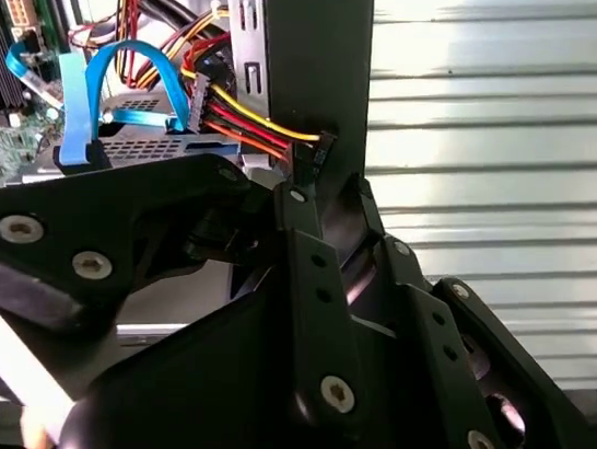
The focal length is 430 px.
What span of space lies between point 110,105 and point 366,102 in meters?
0.19

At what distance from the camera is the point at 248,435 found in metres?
0.06

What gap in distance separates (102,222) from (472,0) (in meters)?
0.31

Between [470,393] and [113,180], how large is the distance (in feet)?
0.26

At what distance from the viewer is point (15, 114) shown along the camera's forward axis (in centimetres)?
29.7

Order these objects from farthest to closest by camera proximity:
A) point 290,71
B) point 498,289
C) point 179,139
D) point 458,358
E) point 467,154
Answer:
1. point 498,289
2. point 467,154
3. point 179,139
4. point 290,71
5. point 458,358

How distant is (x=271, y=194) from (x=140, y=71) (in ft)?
0.59

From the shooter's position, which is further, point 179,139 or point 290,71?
point 179,139

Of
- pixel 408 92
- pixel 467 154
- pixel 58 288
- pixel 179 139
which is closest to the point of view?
pixel 58 288

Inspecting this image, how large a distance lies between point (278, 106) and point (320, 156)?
0.081ft

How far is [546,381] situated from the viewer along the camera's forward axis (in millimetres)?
98

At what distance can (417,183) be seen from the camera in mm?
375

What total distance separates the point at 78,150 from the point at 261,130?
63 mm

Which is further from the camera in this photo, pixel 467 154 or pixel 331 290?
pixel 467 154

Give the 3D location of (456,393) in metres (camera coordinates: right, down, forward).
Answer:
(0.028, 0.030, 0.077)

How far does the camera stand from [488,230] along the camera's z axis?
1.320 ft

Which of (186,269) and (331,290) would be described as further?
(186,269)

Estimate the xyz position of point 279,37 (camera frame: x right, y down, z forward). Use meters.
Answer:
(-0.007, -0.065, 0.147)

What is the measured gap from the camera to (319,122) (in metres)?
0.16

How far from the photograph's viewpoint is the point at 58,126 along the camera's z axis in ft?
1.05

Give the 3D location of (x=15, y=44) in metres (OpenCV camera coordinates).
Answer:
(-0.178, -0.113, 0.262)

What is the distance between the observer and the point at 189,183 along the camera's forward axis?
101 mm

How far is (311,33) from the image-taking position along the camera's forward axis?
0.15 m
